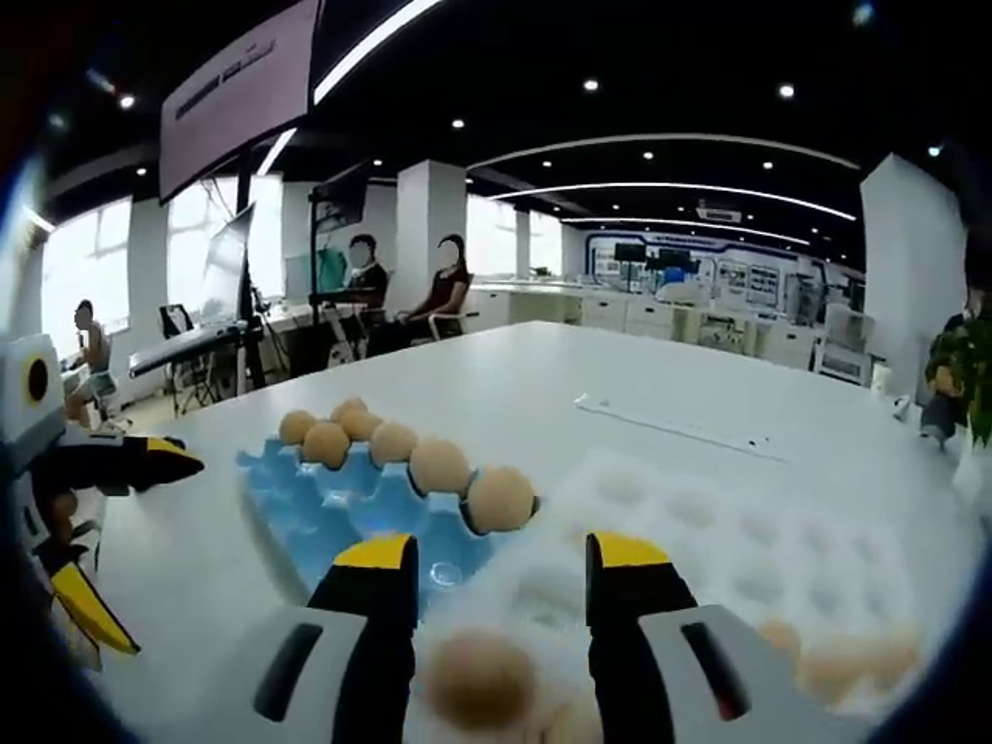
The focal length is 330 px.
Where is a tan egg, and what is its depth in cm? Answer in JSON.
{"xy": [501, 495], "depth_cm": 18.8}
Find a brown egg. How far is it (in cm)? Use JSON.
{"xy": [439, 465], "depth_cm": 21.1}
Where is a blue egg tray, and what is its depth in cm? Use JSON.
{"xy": [318, 510], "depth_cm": 17.4}
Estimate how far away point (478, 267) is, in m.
5.67
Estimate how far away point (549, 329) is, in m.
0.99
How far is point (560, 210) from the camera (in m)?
6.00
